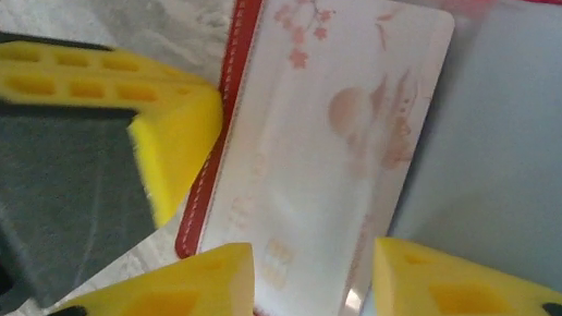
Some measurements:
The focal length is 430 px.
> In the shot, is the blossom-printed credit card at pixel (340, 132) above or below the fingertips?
Above.
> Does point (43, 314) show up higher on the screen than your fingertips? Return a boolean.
False.
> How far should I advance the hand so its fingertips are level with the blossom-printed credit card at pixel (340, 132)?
2.6 centimeters.
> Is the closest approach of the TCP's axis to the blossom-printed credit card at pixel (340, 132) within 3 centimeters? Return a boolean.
True
